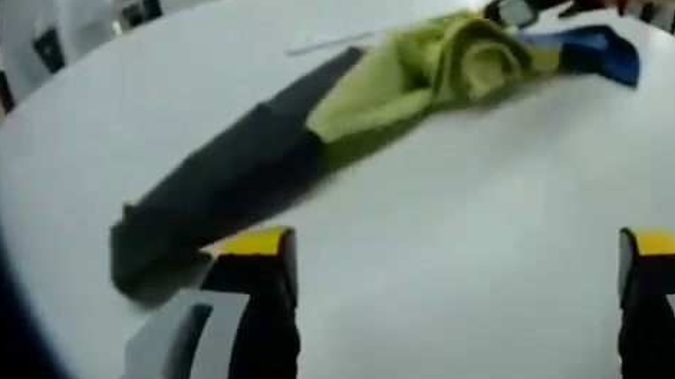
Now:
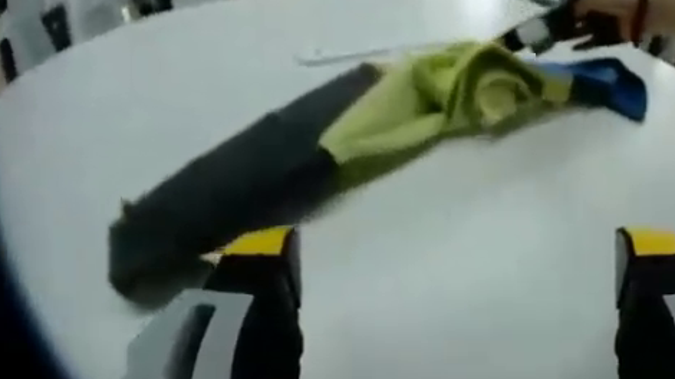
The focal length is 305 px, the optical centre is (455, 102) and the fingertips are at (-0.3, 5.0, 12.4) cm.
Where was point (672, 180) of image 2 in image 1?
[669, 146]
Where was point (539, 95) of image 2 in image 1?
[527, 66]
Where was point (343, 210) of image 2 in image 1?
[334, 190]
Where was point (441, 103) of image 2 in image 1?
[429, 77]
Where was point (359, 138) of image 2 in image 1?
[346, 116]
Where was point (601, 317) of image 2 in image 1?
[601, 304]
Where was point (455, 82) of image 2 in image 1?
[442, 56]
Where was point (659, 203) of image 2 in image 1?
[657, 171]
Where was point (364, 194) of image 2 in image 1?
[354, 173]
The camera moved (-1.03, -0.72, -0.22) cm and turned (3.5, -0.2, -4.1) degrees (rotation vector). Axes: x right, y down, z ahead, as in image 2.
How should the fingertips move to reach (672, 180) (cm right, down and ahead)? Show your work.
In image 1: (669, 146)
Lens distortion: too large to triangulate
Depth by eye ≈ 25.1 cm
Right of the camera ≈ 22.7 cm
Down from the camera ≈ 8.1 cm
From the fingertips = (right, down, depth) - fingertips = (22.7, 8.1, 25.1) - (-0.3, 5.0, 12.4) = (23.0, 3.1, 12.7) cm
Is that point where the fingertips would close? no
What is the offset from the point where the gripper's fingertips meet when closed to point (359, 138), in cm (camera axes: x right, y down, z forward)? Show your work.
In image 1: (346, 116)
Lens distortion: too large to triangulate
Depth by eye ≈ 21.5 cm
Right of the camera ≈ -7.0 cm
Down from the camera ≈ 2.7 cm
From the fingertips = (right, down, depth) - fingertips = (-7.0, 2.7, 21.5) - (-0.3, 5.0, 12.4) = (-6.7, -2.3, 9.1) cm
Is that point where the fingertips would close? no
